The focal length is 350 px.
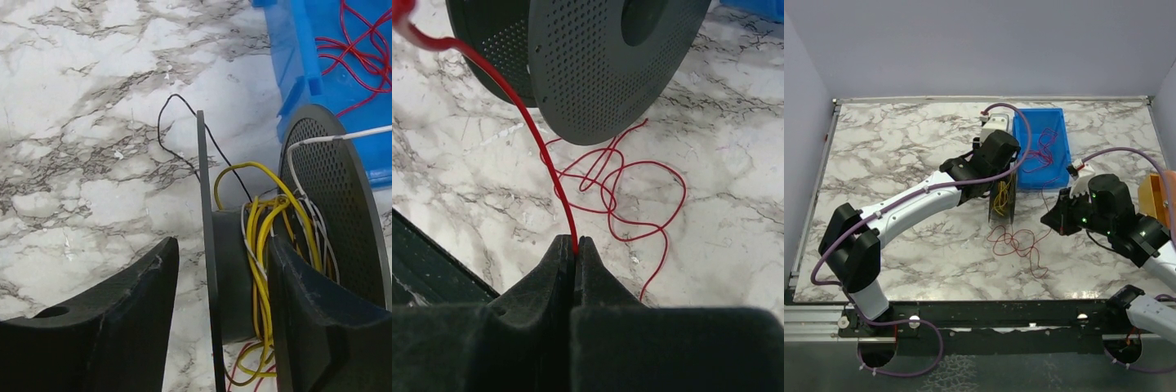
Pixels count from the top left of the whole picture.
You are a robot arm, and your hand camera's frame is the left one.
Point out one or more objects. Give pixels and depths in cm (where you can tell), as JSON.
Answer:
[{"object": "thin flange", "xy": [202, 188]}, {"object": "perforated flange", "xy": [340, 197], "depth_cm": 15.8}]

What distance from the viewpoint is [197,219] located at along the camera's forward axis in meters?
0.322

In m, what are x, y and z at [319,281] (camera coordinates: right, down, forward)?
(0.033, 0.023, 0.091)

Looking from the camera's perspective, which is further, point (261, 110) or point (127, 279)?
point (261, 110)

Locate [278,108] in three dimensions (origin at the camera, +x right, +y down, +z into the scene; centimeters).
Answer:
(7.8, -8.3, 32.9)

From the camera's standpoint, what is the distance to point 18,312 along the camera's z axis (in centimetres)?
32.1

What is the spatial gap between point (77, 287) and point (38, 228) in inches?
2.47

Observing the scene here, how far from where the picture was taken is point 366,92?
0.322 metres

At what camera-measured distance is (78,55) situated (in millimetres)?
344

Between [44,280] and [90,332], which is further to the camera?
[44,280]

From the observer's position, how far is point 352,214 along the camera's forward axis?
149mm

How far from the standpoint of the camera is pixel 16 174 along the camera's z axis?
33.4 cm

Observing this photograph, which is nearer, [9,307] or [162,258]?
[162,258]

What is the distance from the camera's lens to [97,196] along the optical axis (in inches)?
12.95

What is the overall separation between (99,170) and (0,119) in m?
0.100

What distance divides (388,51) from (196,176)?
0.221 metres

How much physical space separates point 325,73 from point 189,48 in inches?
5.13

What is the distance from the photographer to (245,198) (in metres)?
0.322
